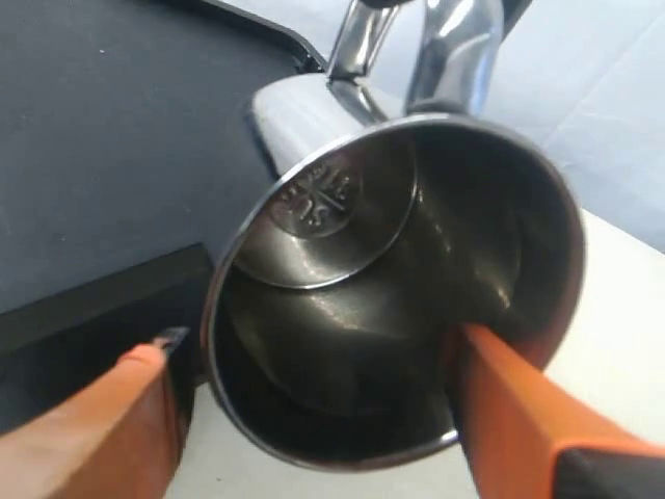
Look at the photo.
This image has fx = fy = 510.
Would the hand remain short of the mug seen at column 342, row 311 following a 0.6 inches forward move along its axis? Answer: yes
